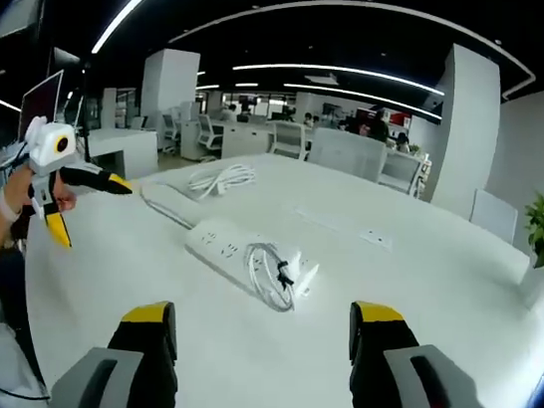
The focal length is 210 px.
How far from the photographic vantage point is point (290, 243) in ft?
1.242

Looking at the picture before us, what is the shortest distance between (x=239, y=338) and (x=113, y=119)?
237.02 inches

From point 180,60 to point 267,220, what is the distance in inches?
206.87

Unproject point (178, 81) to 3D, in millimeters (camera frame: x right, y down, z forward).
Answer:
(-2105, -2890, 3938)

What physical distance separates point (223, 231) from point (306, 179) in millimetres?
505

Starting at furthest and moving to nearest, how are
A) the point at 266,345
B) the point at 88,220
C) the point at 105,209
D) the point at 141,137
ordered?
the point at 141,137, the point at 105,209, the point at 88,220, the point at 266,345

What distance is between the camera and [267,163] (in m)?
0.928

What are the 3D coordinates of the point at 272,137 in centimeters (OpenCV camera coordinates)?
(1.1, -91.3, 280.8)

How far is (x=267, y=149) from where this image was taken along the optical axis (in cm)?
286.9

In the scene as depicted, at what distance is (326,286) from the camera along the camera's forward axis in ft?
0.939

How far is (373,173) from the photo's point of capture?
1104 millimetres

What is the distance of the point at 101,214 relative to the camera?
1.223 ft

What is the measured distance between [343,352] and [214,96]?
19.309 feet

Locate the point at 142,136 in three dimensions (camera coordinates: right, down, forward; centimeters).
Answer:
(-128.0, -69.6, 175.5)

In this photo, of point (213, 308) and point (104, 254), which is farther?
point (104, 254)

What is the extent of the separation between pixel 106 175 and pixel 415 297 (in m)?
0.539

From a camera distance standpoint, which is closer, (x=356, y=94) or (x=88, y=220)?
(x=88, y=220)

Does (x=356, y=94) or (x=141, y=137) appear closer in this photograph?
(x=141, y=137)

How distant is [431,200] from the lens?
1.980 m

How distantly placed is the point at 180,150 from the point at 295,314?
4236 mm

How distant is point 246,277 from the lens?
267 mm

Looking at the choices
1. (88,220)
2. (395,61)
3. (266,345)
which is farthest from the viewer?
(395,61)

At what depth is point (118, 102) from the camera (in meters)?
3.899
